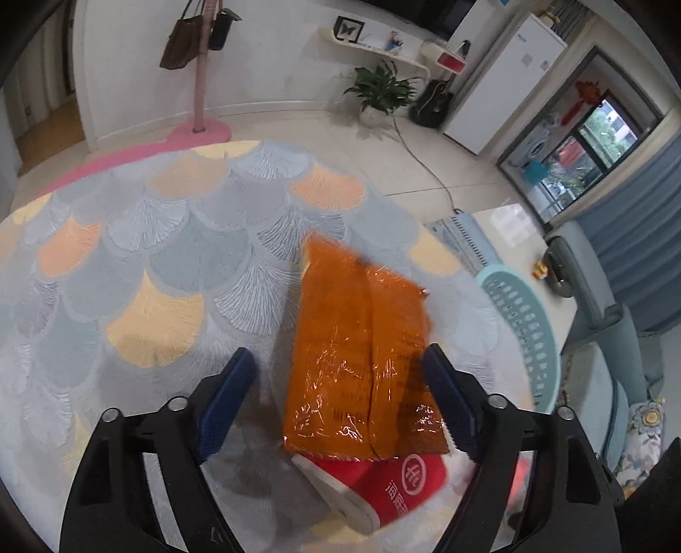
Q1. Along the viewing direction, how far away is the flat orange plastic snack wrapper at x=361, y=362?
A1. About 103mm

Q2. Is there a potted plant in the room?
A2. Yes, there is.

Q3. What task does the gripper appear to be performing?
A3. Grasping or handling a packet.

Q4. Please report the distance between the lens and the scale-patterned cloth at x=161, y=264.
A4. About 118mm

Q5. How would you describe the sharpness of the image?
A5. Somewhat soft and slightly blurred.

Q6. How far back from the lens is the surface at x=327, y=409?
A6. About 84mm

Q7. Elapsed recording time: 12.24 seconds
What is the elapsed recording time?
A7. The elapsed recording time is 12.24 seconds.

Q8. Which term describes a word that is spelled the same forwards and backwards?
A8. Such a word is called a palindrome.

